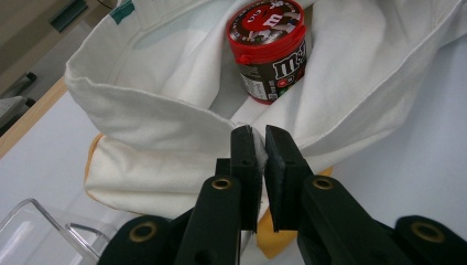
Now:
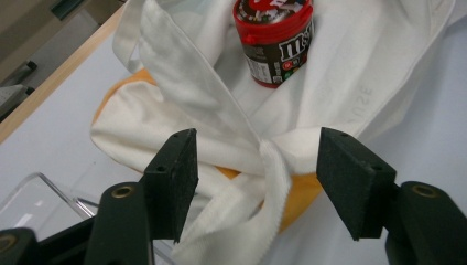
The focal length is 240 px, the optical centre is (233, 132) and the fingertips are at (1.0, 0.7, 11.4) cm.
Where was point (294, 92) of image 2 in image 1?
[289, 108]
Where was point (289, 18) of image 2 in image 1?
[282, 38]
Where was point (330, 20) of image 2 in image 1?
[329, 36]
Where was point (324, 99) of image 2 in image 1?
[321, 115]
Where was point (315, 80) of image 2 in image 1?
[312, 95]
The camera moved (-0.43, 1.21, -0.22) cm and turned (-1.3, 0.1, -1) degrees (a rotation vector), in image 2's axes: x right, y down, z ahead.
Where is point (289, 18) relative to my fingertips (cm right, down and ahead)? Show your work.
Same point in image 1: (282, 38)
Lens distortion: small
Without the rotation = (282, 38) rotated by (1.3, -0.1, 1) degrees = (284, 33)
Disparity in y = 33 - 18 = 15 px
Pixels from centre = 33 - 132 = -99 px
Depth = (focal length * move down - pixels from centre * move ahead) / disparity = (240 * 1.21 - (-99) * (-0.22)) / 15 = (290.4 - 21.78) / 15 = 268.62 / 15 = 17.9 cm
Right of the camera = (x - centre x) * depth / focal length = (289 - 233) * 17.9 / 240 = 4.2 cm
Down from the camera = (y - centre y) * depth / focal length = (18 - 132) * 17.9 / 240 = -8.5 cm
Offset = (right, down, depth) - fingertips = (4.2, -8.5, 17.9) - (1.0, 0.7, 11.4) = (3.2, -9.2, 6.5) cm
If I closed now, would that point be between the fingertips? no
